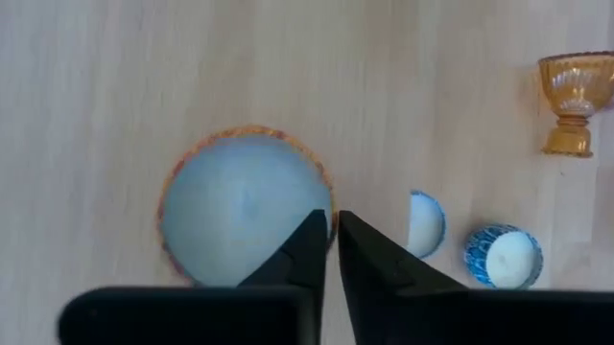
Prompt: Is the pixel column number of the candle stick holder @ 577,73 lower than that of the image's centre column?
Response: no

Prompt: Suppose two grippers wait at opposite side edges of the image. Which one, left or right, has the shorter reach to the blue-patterned holder @ 483,239?
Response: right

